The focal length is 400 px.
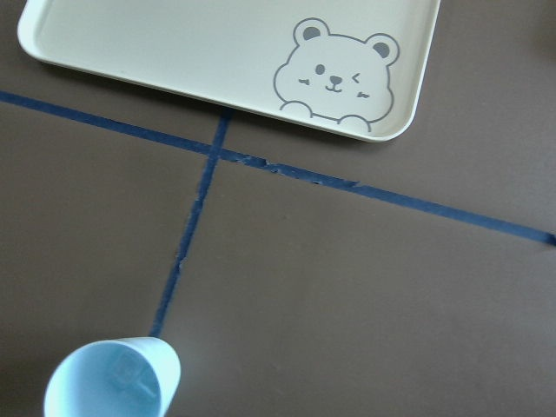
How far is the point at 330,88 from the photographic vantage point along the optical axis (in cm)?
37.5

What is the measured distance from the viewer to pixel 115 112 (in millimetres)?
376

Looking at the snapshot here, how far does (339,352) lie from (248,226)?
0.433 ft

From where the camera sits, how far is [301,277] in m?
0.349

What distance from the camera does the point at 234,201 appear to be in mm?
360

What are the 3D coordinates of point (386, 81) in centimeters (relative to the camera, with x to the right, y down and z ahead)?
(10.0, -11.8, 37.5)

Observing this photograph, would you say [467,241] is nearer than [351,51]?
Yes

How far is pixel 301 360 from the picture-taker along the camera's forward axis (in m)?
0.338

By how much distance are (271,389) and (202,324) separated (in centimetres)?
7.9

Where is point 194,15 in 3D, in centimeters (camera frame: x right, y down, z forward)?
(-8.2, -18.6, 38.9)

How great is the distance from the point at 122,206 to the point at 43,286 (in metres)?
0.097

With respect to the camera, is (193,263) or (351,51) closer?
(193,263)

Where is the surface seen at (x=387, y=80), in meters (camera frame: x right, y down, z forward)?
(0.101, -0.118, 0.375)

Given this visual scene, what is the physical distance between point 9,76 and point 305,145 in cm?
29.2

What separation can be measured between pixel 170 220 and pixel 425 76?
270 millimetres

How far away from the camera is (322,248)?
0.352m

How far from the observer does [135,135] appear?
372mm

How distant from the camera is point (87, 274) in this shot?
1.157ft

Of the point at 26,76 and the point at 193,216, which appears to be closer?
the point at 193,216

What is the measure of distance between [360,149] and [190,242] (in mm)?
175

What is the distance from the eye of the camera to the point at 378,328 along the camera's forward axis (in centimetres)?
34.1
